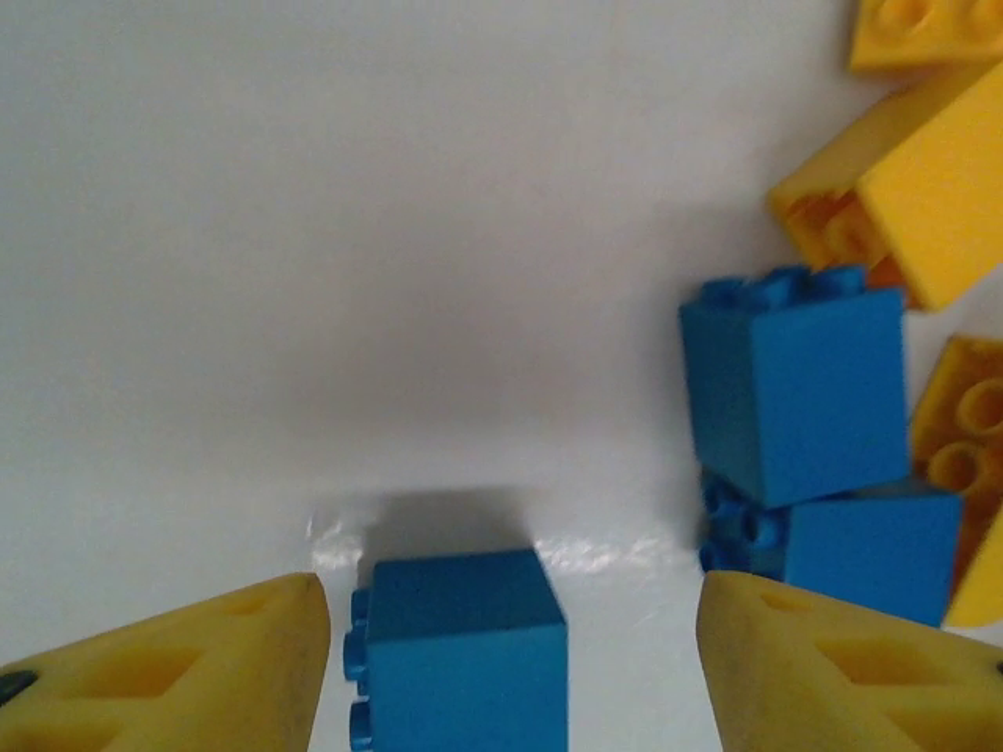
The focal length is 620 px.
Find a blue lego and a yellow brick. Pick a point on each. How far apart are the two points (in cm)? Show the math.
Blue lego: at (458, 638), depth ≈ 11.5 cm
Yellow brick: at (900, 196), depth ≈ 11.2 cm
Offset across the image ≈ 11.5 cm
Depth offset = 11.5 − 11.2 = 0.3 cm
Total distance = √(offset across the image² + depth offset²) = √(11.5² + 0.3²) = 11.5 cm
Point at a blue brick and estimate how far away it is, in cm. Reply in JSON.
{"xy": [872, 547], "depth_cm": 12.5}
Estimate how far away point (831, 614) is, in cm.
7.5
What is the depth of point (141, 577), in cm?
13.5
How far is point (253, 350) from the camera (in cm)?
13.0
